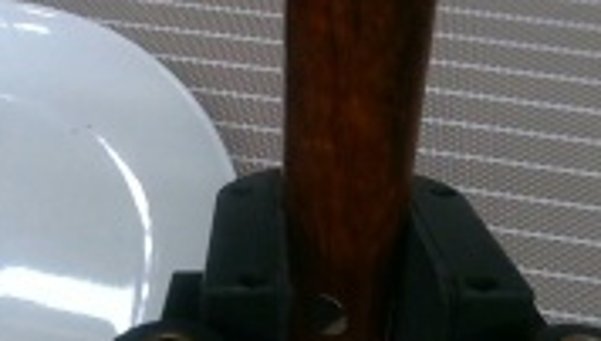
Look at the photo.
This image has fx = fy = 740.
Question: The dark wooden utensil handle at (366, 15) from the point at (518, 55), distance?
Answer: 20.9 cm

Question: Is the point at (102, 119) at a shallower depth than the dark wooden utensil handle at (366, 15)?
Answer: Nope

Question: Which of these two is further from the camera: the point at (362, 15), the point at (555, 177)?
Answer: The point at (555, 177)

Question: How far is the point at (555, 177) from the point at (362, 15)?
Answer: 18.8 cm

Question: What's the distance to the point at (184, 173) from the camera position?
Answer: 22.9 cm

